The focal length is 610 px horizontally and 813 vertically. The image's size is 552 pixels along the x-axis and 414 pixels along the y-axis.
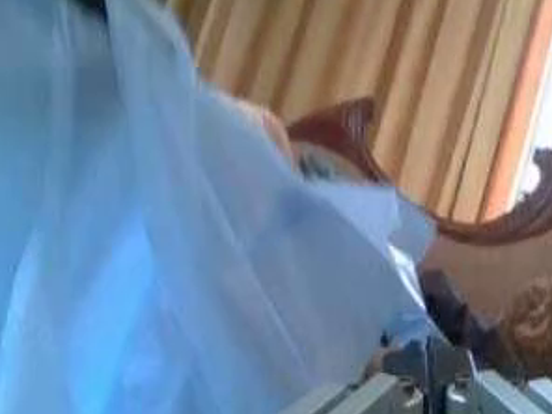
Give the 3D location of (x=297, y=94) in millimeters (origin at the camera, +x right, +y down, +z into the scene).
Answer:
(100, -370, 2659)

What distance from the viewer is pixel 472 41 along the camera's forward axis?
240.7 centimetres

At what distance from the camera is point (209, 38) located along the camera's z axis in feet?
9.004

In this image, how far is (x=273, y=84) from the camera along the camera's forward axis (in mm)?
2682

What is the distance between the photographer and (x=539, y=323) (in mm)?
1403

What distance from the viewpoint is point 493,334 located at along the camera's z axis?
1.339 meters

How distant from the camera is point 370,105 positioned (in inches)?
77.25

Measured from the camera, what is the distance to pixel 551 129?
2313 mm

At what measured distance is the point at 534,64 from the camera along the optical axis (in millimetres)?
2304

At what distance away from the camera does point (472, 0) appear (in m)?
2.409

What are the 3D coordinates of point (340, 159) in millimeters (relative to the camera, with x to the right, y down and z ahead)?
(207, -114, 1917)

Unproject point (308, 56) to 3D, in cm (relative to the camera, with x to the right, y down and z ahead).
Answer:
(14.8, -49.4, 265.8)
